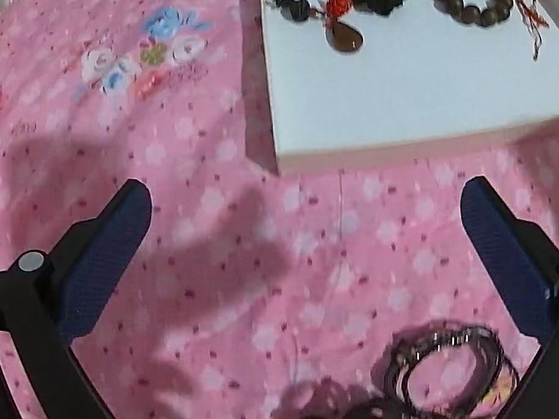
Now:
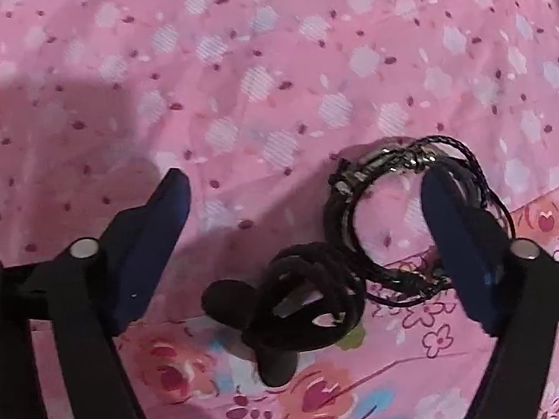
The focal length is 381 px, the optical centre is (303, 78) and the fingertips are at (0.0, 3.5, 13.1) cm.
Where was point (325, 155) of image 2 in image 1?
[389, 333]
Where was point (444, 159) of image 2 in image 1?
[476, 337]
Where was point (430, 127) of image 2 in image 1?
[468, 312]
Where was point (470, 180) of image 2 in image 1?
[491, 350]
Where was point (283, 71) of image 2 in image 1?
[362, 268]
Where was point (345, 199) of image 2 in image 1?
[402, 367]
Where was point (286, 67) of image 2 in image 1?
[364, 265]
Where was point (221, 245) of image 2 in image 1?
[307, 393]
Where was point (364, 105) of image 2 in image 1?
[420, 296]
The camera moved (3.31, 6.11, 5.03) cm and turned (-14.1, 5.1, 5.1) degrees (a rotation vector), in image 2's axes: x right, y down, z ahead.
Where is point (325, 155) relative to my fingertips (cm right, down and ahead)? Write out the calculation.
Match in image 1: (389, 333)
Lens distortion: too large to triangulate
Depth: about 16.1 cm
Right of the camera = (x - centre x) * depth / focal length = (325 - 303) * 16.1 / 381 = 0.9 cm
Down from the camera = (y - centre y) * depth / focal length = (155 - 78) * 16.1 / 381 = 3.3 cm
From the fingertips = (right, down, depth) - fingertips = (0.9, 3.3, 16.1) - (0.0, 3.5, 13.1) = (0.9, -0.2, 3.0) cm
Between the fingers? no
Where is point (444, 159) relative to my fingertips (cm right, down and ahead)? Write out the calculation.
Match in image 1: (476, 337)
Lens distortion: too large to triangulate
Depth: about 15.3 cm
Right of the camera: about 6.1 cm
Down from the camera: about 3.5 cm
From the fingertips = (right, down, depth) - fingertips = (6.1, 3.5, 15.3) - (0.0, 3.5, 13.1) = (6.1, 0.0, 2.2) cm
Between the fingers? no
